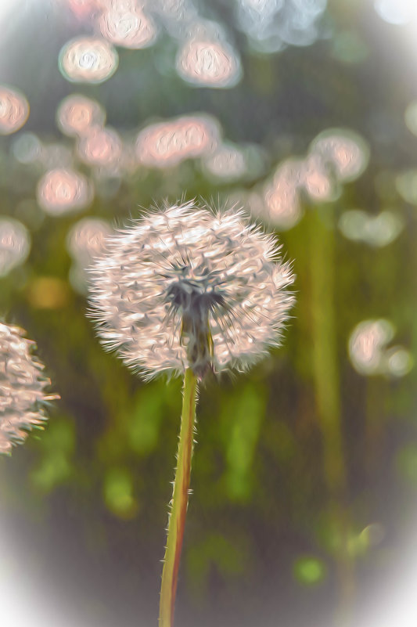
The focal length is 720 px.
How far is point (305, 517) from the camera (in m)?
0.166
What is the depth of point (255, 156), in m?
0.161
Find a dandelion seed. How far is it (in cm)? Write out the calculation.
Location: (191, 291)
Endpoints: (91, 297), (292, 280)
Size in the image = √((292 - 91)² + (297 - 280)²) = 202 px
Physical size ≈ 4.5 cm
Distance = focal length · physical size / size in the image = 720 · 4.5 / 202 = 16.0 cm
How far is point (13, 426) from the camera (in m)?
0.170
